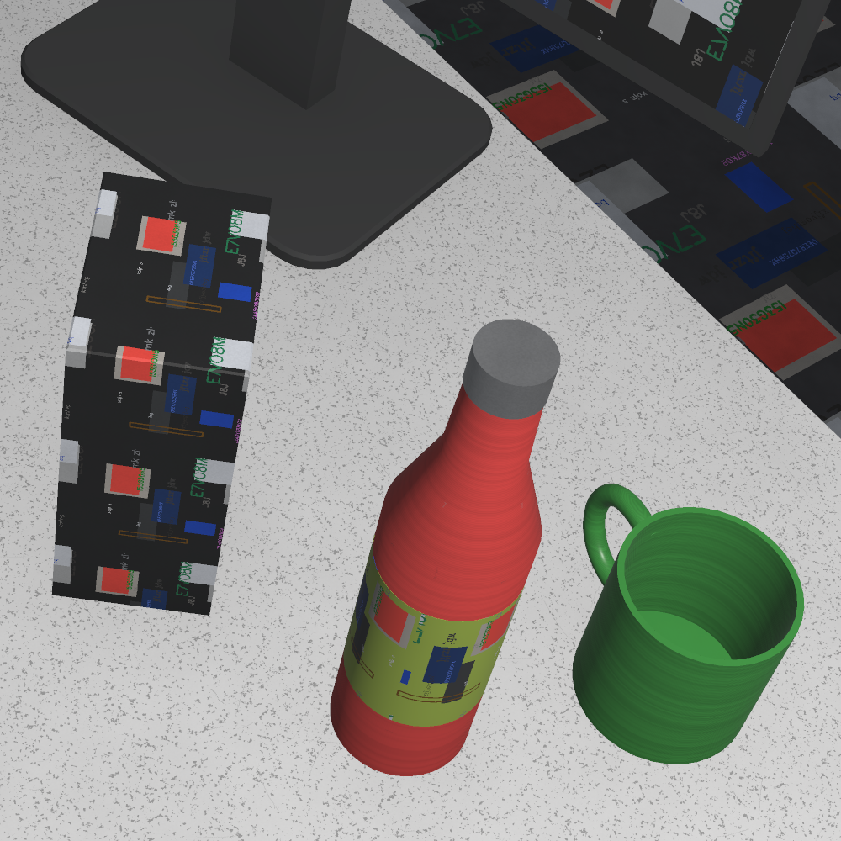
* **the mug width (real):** 81 millimeters.
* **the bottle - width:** 58 millimeters.
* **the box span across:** 67 millimeters.
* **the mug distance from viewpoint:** 857 millimeters.
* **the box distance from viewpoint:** 715 millimeters.
